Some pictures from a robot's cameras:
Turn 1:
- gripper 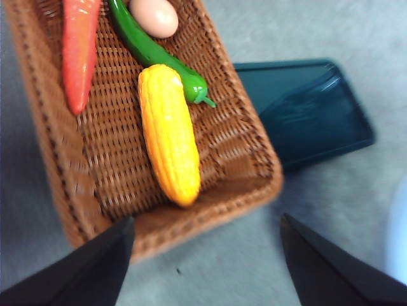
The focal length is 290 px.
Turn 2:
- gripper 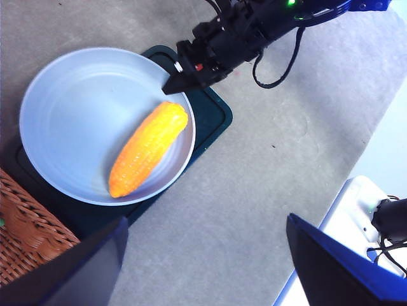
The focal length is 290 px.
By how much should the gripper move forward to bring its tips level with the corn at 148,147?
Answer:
22 centimetres
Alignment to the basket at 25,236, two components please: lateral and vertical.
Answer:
left: 18 centimetres; down: 11 centimetres
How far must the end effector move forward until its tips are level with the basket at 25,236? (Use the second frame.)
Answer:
14 centimetres
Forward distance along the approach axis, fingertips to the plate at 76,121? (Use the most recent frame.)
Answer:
25 centimetres
